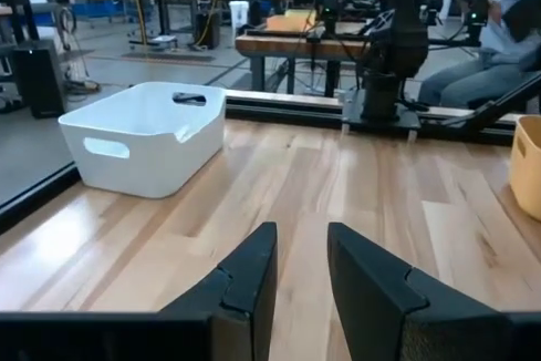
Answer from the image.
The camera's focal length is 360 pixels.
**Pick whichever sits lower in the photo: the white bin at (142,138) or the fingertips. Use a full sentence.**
The fingertips are lower in the photo.

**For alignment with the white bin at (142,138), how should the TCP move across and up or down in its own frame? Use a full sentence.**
It's 14.5 centimetres left and 3.3 centimetres down in the gripper's frame.

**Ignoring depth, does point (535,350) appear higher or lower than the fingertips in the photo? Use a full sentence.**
In the photo, point (535,350) appears lower than the fingertips.

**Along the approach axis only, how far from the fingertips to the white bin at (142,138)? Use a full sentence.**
Counting only the direction the gripper points, the white bin at (142,138) is ahead of the jaw tips by 26.1 centimetres.

